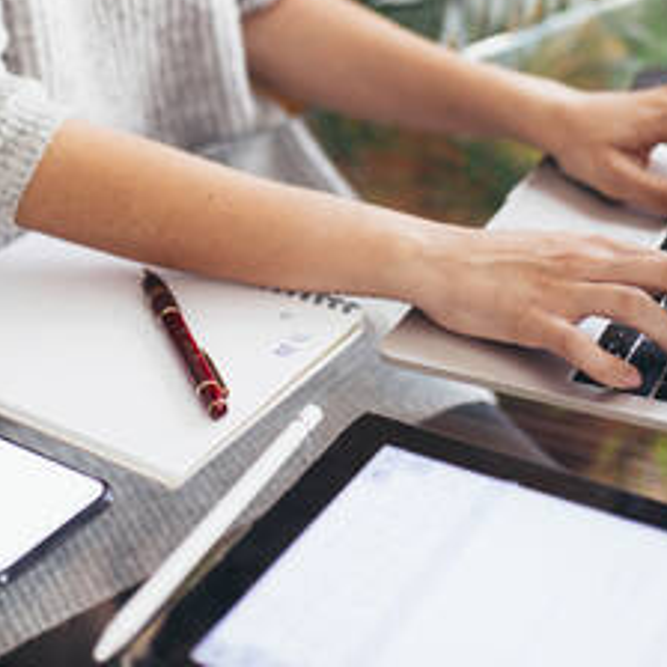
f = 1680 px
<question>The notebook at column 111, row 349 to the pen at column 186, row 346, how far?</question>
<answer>Approximately 3.5 cm</answer>
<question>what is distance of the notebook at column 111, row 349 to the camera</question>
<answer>Approximately 69.6 cm</answer>
